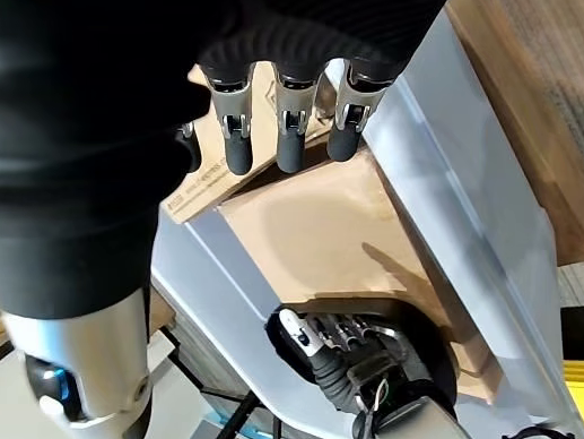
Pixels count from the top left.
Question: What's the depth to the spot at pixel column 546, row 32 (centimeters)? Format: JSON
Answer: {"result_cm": 49.7}

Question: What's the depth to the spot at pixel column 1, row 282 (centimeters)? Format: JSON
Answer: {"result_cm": 5.6}

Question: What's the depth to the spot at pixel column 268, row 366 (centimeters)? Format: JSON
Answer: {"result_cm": 53.1}

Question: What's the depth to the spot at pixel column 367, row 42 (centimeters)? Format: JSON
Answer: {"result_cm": 7.9}

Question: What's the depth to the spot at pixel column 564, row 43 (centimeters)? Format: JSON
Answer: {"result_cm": 49.6}

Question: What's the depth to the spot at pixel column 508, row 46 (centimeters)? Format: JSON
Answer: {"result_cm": 46.4}

